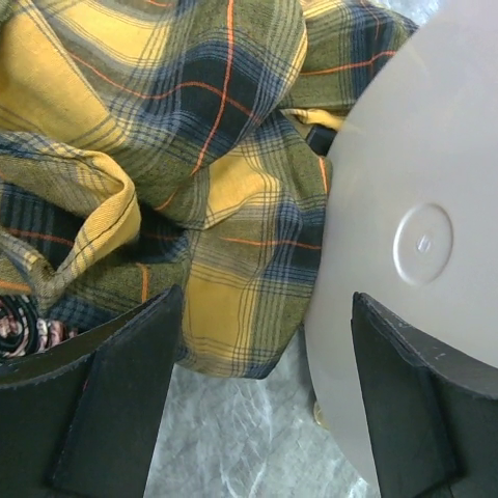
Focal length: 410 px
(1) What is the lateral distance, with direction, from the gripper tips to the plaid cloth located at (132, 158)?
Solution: 5.3 centimeters to the left
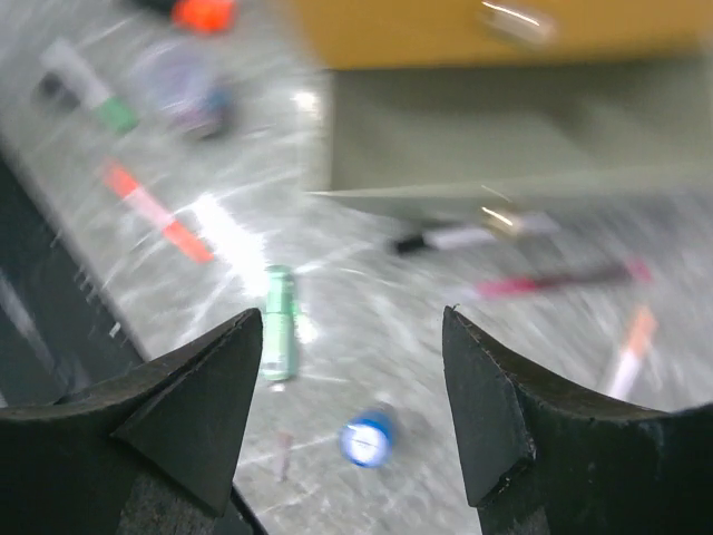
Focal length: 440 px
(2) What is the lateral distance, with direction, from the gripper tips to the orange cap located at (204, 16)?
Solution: 13.6 centimeters to the left
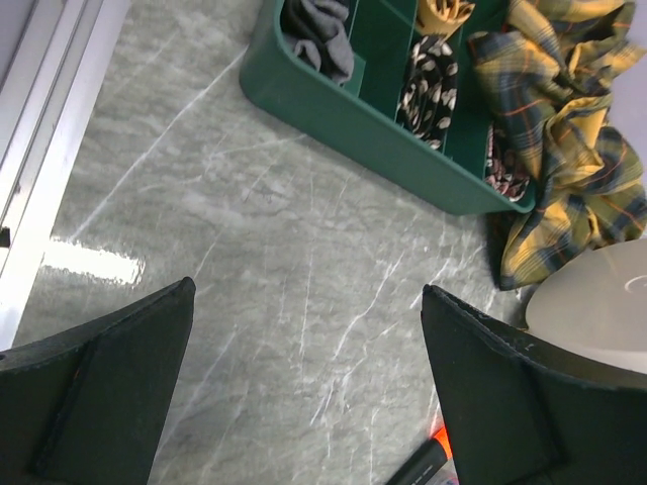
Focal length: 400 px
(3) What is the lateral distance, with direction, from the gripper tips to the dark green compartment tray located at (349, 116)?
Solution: 2.4 centimeters to the right
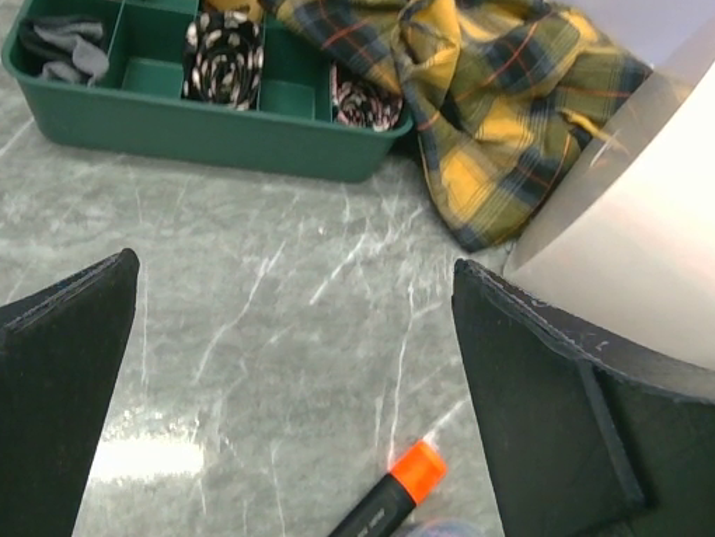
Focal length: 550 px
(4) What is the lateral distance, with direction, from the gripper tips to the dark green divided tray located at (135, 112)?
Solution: 12.9 centimeters to the left
